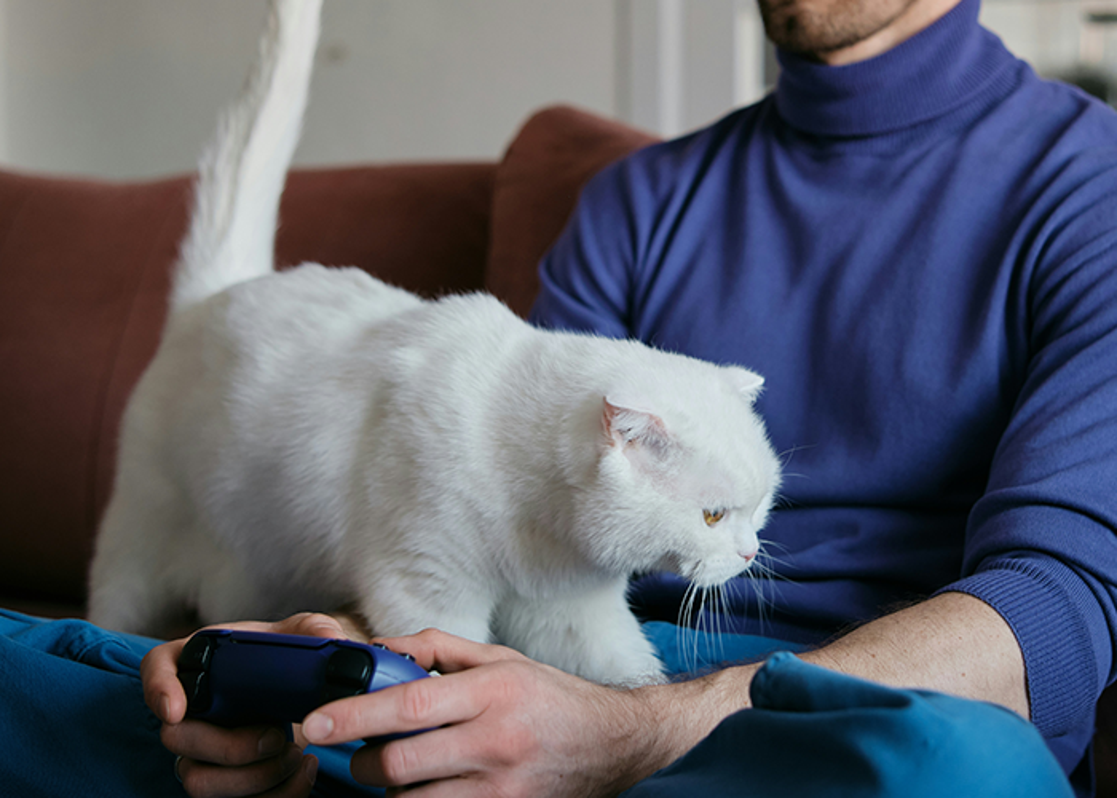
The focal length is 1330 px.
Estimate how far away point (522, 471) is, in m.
0.861
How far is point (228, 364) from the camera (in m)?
1.010
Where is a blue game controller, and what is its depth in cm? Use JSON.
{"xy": [281, 674], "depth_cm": 69.5}
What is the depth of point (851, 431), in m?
1.018
